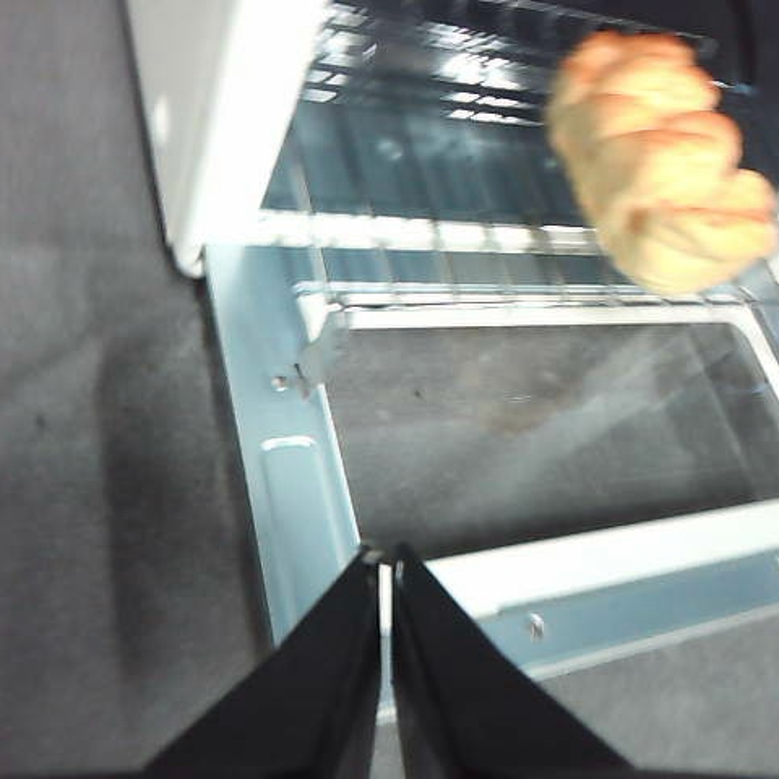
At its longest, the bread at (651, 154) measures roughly 10.7 cm.
